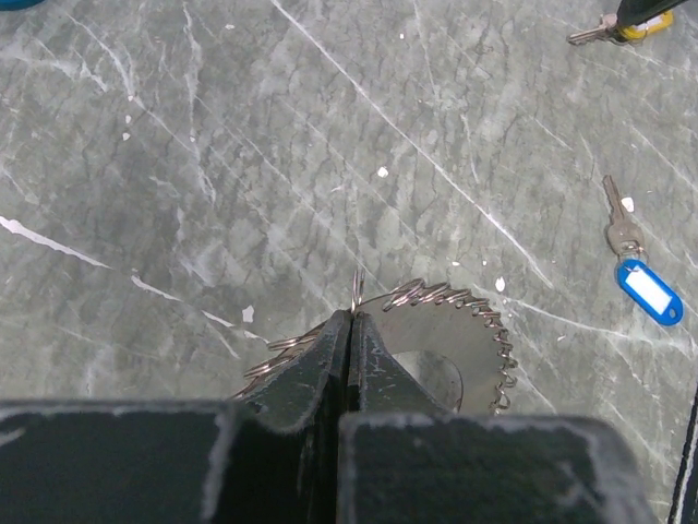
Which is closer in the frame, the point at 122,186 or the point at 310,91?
the point at 122,186

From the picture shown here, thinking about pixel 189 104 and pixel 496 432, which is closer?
pixel 496 432

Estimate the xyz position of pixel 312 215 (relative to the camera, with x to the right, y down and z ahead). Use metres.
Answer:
(-0.020, -0.026, 0.267)

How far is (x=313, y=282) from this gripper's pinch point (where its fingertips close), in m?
0.111

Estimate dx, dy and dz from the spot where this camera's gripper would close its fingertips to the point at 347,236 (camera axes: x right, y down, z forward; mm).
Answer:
(-3, -33, 117)

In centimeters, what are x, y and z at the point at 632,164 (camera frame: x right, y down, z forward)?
(18.7, -6.4, 30.0)

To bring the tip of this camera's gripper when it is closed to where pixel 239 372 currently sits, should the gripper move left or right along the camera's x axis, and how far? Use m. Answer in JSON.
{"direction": "left", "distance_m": 0.057}

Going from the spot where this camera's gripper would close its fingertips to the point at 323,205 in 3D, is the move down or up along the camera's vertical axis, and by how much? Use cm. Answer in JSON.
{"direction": "up", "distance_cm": 5.0}

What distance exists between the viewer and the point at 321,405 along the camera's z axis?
78mm

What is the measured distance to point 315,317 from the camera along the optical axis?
253 millimetres

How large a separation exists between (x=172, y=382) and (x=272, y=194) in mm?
111

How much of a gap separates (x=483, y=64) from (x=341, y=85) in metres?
0.097

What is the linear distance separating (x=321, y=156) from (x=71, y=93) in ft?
0.470

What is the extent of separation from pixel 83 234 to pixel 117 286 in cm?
3.4

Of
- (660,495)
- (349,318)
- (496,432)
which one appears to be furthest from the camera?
(660,495)

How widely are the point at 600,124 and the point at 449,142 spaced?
0.108 m

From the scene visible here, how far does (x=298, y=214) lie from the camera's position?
26.7cm

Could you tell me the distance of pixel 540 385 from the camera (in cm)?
25.6

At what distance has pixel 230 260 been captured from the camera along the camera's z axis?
256 millimetres

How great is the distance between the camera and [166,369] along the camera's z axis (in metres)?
0.239

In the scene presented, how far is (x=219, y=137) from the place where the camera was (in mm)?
273

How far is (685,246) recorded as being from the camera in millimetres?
289

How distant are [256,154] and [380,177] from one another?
72mm

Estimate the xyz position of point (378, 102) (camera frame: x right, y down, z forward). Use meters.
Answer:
(0.019, -0.099, 0.291)

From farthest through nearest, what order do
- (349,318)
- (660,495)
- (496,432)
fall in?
(660,495) > (349,318) > (496,432)

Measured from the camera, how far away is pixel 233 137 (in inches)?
10.80

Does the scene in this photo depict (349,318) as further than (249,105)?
No
